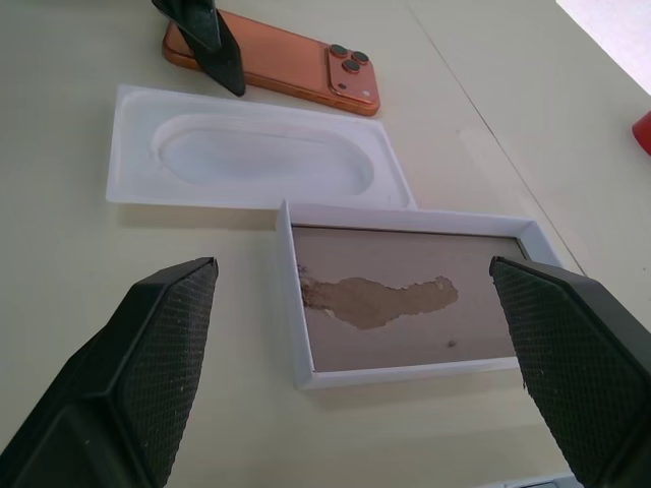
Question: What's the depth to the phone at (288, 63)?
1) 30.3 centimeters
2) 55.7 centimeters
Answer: 1) 30.3 centimeters

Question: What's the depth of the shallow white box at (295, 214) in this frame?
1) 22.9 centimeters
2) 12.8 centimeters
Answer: 1) 22.9 centimeters

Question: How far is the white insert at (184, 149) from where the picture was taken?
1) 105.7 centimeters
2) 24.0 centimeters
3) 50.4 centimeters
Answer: 2) 24.0 centimeters

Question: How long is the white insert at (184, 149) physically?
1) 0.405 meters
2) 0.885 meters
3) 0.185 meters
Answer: 3) 0.185 meters

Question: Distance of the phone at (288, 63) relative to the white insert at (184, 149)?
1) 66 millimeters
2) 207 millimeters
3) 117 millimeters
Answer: 3) 117 millimeters

